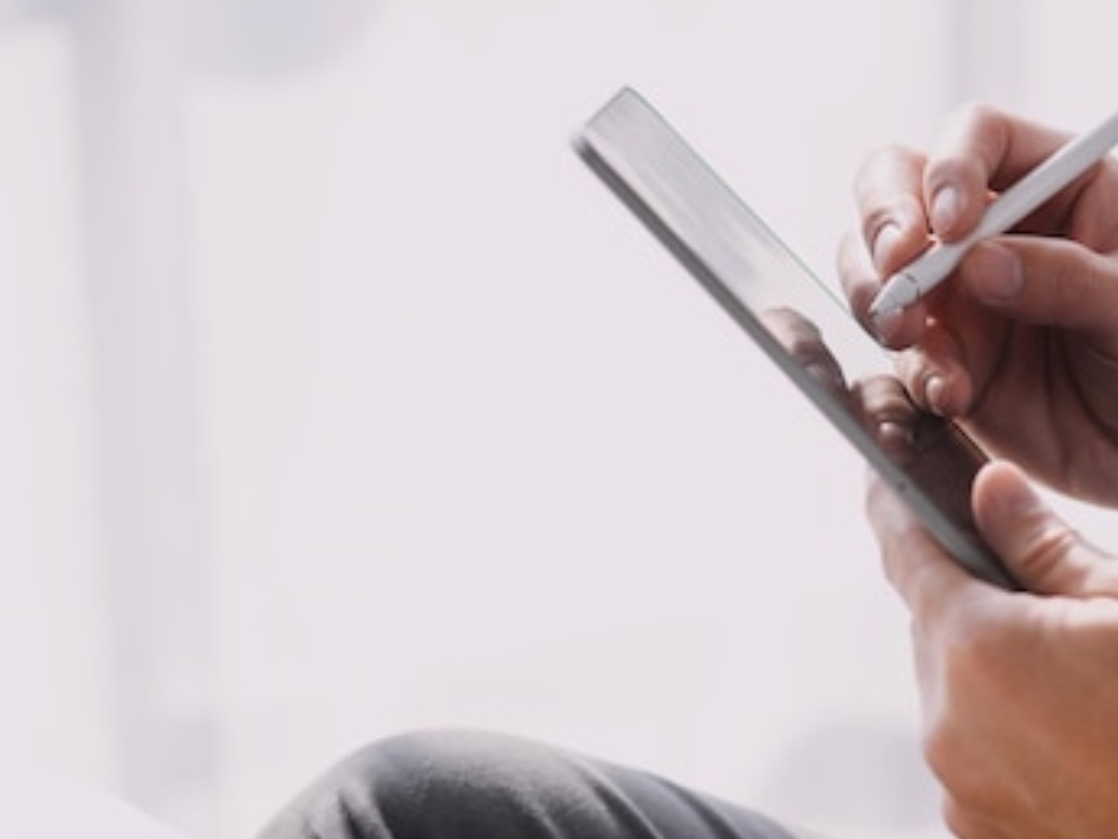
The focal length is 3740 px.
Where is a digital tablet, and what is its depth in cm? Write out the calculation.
Position in the image: (791, 317)
Edges: (602, 108), (1012, 583)
Size in pixels = sqrt((1012 - 602)^2 + (583 - 108)^2) = 627 px
Physical size: about 18.9 cm
Distance from the camera = focal length * physical size / size in pixels = 3740 * 18.9 / 627 = 112.7 cm
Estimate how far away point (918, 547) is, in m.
1.11
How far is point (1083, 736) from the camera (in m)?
1.05
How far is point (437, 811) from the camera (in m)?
1.17
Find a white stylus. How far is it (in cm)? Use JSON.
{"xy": [1054, 177], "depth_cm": 124.7}
